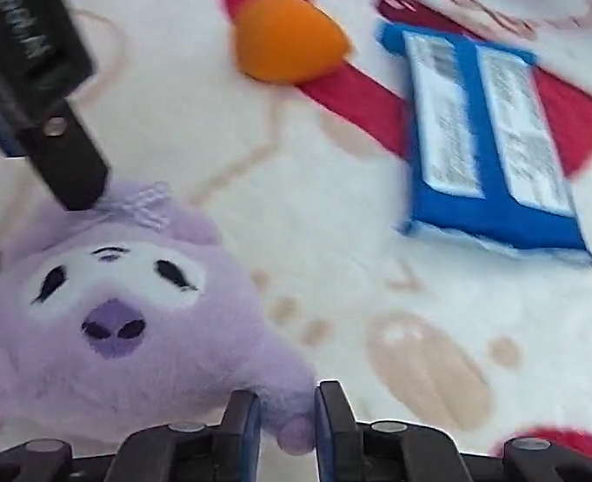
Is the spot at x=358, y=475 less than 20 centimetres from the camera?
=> Yes.
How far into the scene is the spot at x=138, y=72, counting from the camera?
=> 27.3 centimetres.
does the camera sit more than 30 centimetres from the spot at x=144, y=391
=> No.
